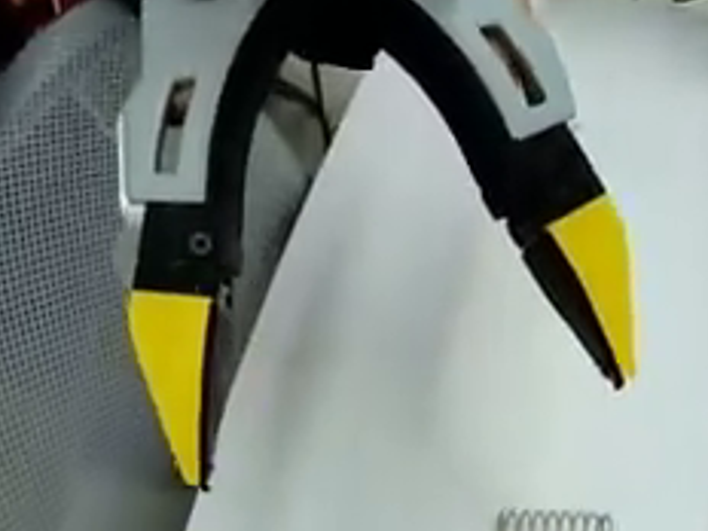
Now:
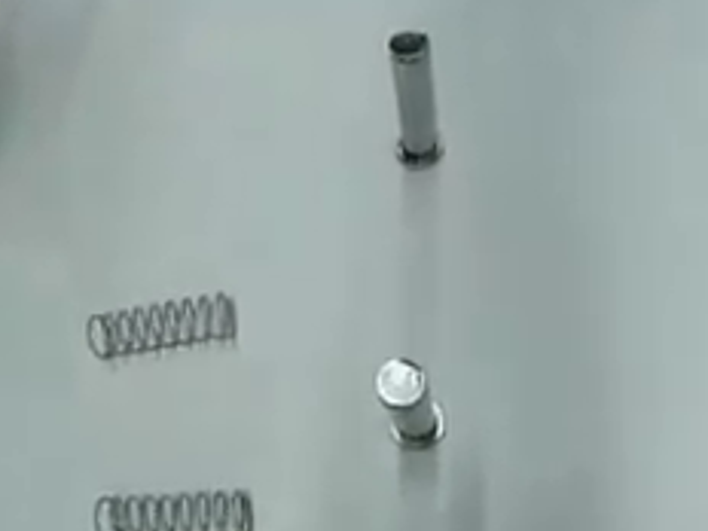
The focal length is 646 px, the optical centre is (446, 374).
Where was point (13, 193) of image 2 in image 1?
[395, 363]
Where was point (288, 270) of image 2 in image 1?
[642, 501]
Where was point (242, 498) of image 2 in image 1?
out of view
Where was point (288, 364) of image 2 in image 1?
out of view
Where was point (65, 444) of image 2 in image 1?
out of view
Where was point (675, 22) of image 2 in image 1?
out of view
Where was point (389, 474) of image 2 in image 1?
out of view
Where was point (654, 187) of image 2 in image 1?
out of view
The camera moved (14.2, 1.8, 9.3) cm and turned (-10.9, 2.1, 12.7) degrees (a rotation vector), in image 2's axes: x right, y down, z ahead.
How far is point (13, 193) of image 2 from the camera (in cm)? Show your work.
Same point in image 1: (395, 363)
Lens distortion: too large to triangulate
Depth ≈ 22.6 cm
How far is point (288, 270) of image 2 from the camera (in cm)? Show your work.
Same point in image 1: (642, 501)
Lens distortion: too large to triangulate
Depth ≈ 21.3 cm
